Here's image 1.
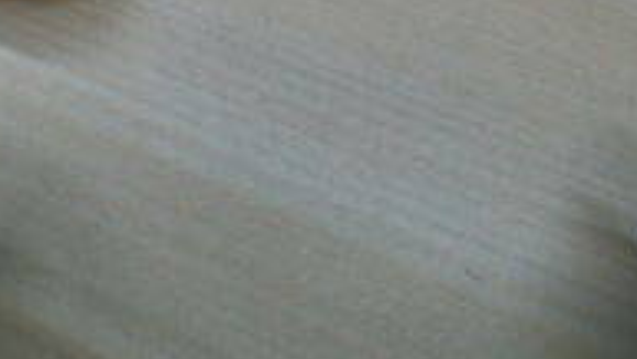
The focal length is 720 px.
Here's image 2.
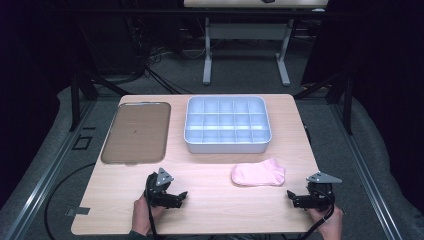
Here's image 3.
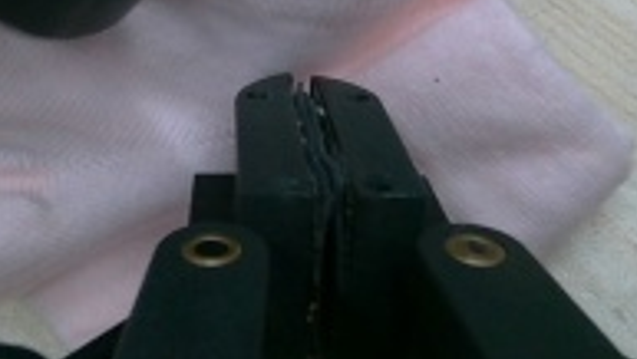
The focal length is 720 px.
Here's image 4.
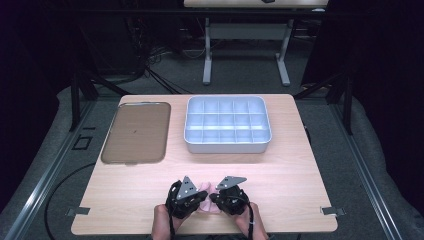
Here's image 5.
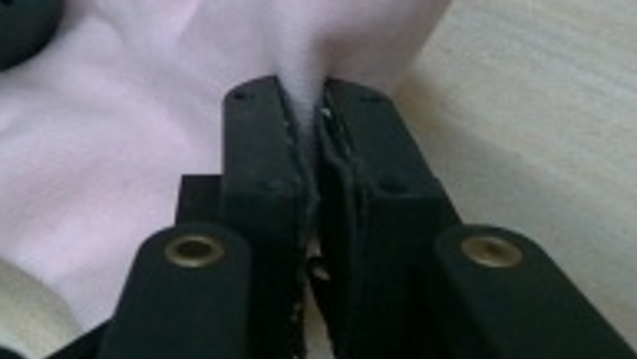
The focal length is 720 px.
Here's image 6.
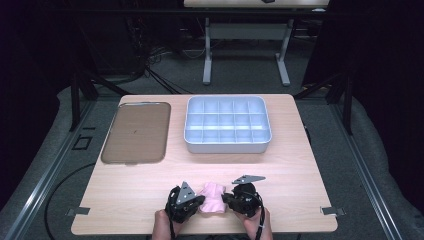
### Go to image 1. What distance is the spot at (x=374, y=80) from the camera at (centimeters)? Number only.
11.0

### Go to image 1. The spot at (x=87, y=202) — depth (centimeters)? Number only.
9.9

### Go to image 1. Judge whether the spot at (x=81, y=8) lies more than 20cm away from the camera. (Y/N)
N

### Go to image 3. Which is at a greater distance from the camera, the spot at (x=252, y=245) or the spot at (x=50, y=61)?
spot at (x=50, y=61)

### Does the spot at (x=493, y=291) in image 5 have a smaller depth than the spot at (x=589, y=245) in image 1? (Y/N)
Y

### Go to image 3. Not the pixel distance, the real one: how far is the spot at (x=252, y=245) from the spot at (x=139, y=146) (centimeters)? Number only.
3.9

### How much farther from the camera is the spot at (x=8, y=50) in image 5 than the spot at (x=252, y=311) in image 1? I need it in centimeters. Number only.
2.4

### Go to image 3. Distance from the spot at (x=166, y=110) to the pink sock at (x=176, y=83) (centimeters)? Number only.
0.4

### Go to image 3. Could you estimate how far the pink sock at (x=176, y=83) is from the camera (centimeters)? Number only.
9.7

